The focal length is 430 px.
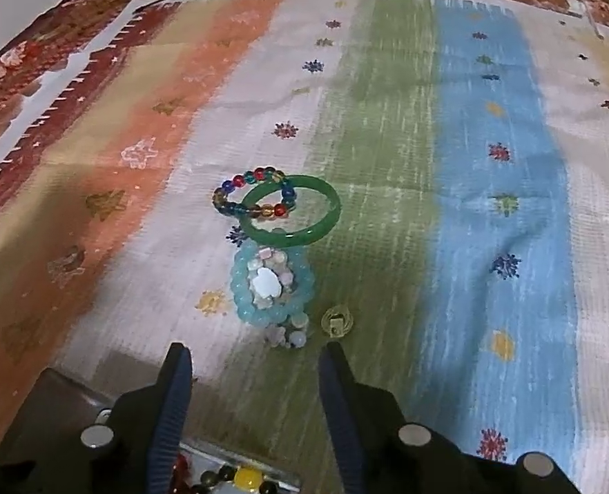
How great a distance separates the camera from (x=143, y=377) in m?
0.246

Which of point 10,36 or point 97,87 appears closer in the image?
point 97,87

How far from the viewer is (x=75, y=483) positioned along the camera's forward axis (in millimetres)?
59

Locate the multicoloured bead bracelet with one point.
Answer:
(254, 194)

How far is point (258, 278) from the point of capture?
282 mm

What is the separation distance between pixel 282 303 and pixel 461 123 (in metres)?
0.233

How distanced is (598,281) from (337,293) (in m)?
0.192

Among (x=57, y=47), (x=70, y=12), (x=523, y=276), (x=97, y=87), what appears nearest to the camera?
(x=523, y=276)

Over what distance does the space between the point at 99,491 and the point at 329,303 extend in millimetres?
215

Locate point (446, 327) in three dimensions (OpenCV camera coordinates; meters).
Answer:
(0.088, 0.049, 0.249)

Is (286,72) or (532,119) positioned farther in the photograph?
(286,72)

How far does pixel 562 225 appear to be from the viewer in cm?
28.0

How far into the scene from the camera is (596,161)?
0.315 meters

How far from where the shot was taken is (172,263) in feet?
0.978

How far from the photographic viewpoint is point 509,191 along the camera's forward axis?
0.304 metres

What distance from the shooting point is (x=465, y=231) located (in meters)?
0.289

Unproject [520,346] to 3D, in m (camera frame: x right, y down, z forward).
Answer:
(0.135, 0.060, 0.233)

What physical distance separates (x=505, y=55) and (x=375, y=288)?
13.93 inches
